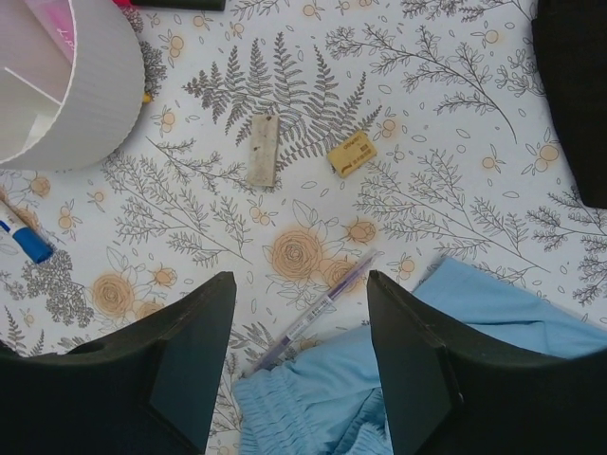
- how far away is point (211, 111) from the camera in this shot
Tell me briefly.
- Along the camera's viewing axis, point (211, 111) is 30.0 centimetres out.
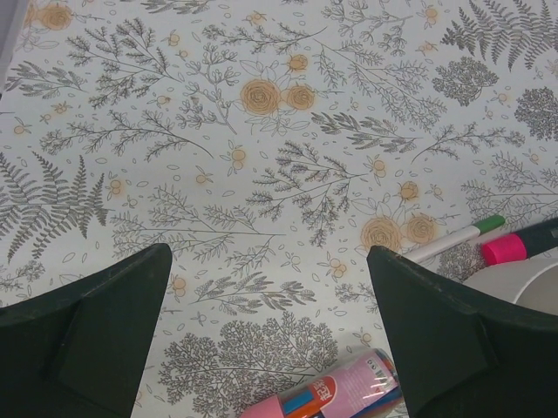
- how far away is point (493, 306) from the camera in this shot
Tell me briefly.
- Along the camera's viewing axis, point (493, 306) is 8.2 centimetres out.
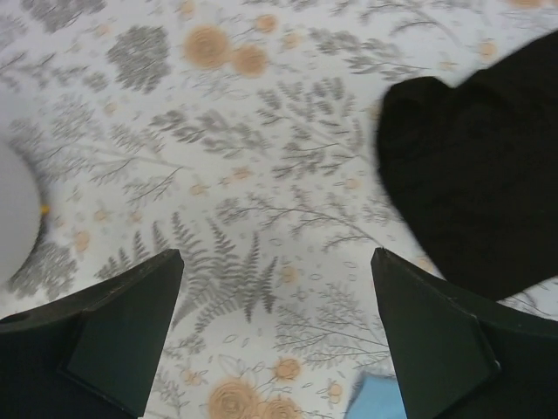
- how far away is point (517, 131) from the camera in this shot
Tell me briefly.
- Along the camera's viewing axis, point (517, 131) is 27.7 centimetres out.
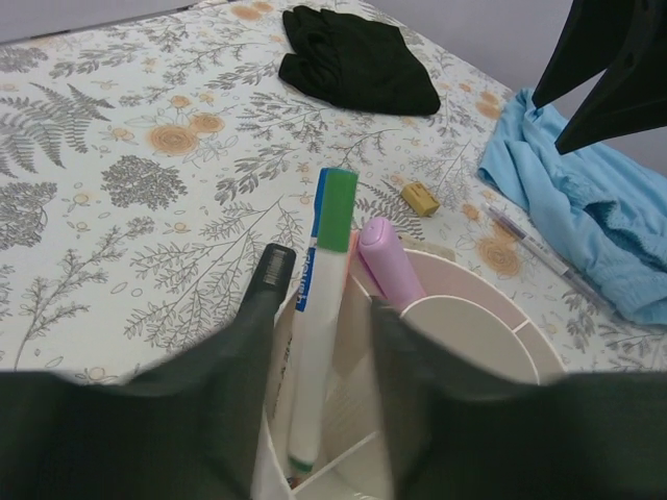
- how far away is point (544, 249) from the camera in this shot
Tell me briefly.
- Along the camera's viewing axis, point (544, 249) is 39.5 centimetres out.
